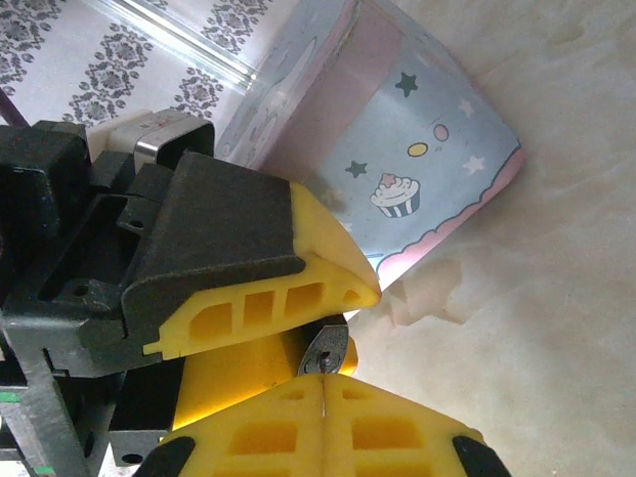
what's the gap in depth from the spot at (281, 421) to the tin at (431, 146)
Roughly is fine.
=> It's 0.05 m deeper.
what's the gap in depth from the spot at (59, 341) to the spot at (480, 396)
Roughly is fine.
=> It's 0.05 m deeper.
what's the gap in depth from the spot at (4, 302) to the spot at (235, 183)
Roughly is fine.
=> It's 0.03 m deeper.
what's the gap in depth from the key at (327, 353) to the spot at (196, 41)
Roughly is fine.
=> It's 0.59 m deeper.
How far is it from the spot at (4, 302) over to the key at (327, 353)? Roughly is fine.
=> They're about 0.08 m apart.
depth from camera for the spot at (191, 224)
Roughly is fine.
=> About 0.09 m from the camera.
